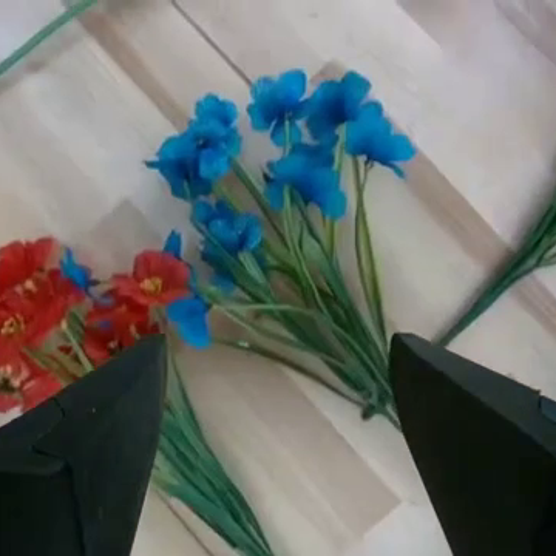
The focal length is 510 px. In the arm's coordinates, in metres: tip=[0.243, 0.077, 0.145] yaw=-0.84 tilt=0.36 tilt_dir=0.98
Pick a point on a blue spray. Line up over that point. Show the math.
Blue spray: at (286, 170)
Going straight down, the gripper lands at: (293, 311)
Offset right in the image: about -0.003 m
Offset up in the image: about 0.064 m
Image right, in the arm's axes = (cos(yaw), sin(yaw)) = (cos(-0.84), sin(-0.84)) = (0.667, -0.745)
Image up, in the arm's axes = (-sin(yaw), cos(yaw)) = (0.745, 0.667)
Move = offset right * image right + offset up * image up = -0.003 * (0.667, -0.745) + 0.064 * (0.745, 0.667) = (0.046, 0.045) m
Target = tip + move = (0.243, 0.077) + (0.046, 0.045) = (0.289, 0.122) m
Distance to move = sqrt(0.046^2 + 0.045^2) = 0.064 m
Lined up before the move (within 0.02 m)? 0.064 >= 0.02, so no
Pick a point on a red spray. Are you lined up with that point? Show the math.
Red spray: at (53, 309)
Going straight down, the gripper lands at: (293, 311)
Offset right in the image: about -0.096 m
Offset up in the image: about 0.003 m
Image right, in the arm's axes = (cos(yaw), sin(yaw)) = (cos(-0.84), sin(-0.84)) = (0.667, -0.745)
Image up, in the arm's axes = (-sin(yaw), cos(yaw)) = (0.745, 0.667)
Move = offset right * image right + offset up * image up = -0.096 * (0.667, -0.745) + 0.003 * (0.745, 0.667) = (-0.062, 0.074) m
Target = tip + move = (0.243, 0.077) + (-0.062, 0.074) = (0.181, 0.151) m
Distance to move = sqrt((-0.062)^2 + 0.074^2) = 0.097 m
Lined up (within 0.02 m)? 0.097 >= 0.02, so no
